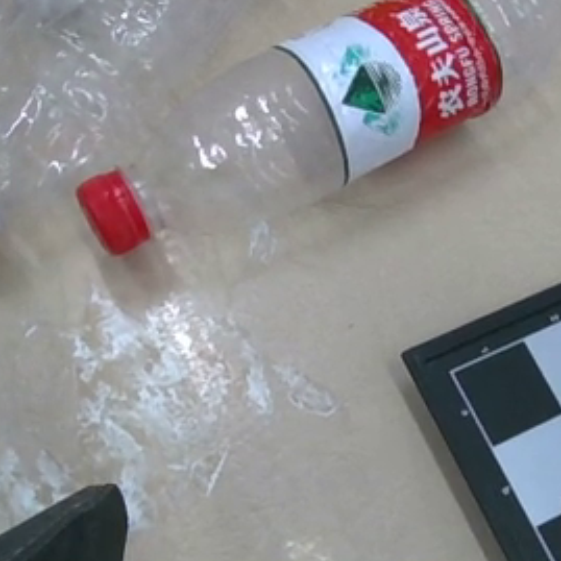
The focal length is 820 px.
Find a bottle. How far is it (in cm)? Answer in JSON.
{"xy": [330, 105], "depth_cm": 32.8}
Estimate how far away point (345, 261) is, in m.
0.37
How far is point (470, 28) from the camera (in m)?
0.34
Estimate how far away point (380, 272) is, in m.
0.37
